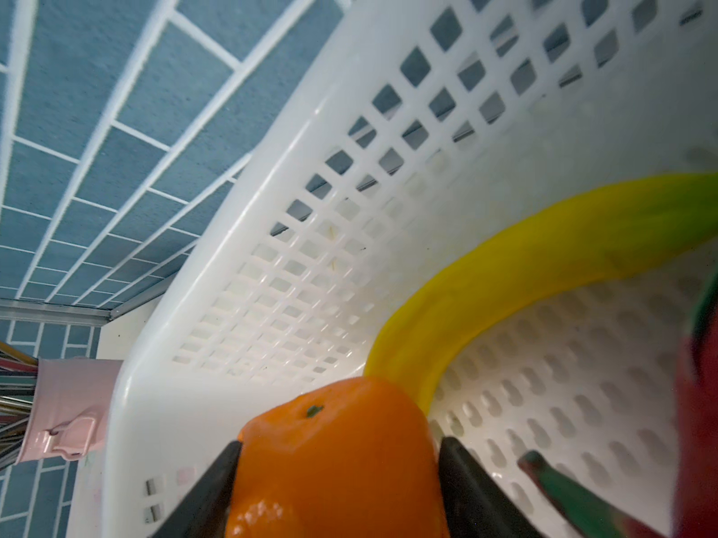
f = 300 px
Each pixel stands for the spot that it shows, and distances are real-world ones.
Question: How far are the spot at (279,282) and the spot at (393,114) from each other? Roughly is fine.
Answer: ~3 inches

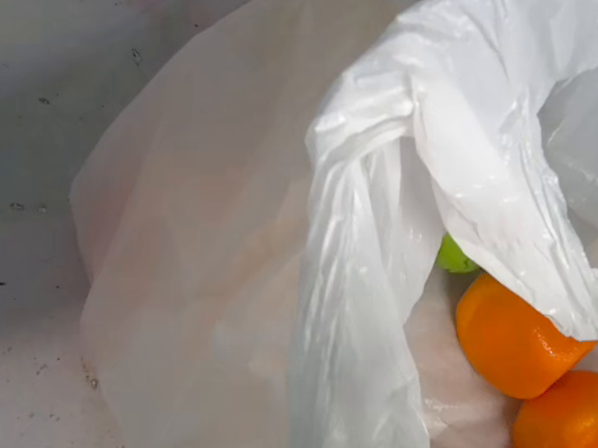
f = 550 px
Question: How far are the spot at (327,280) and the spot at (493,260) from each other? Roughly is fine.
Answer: ~2 inches

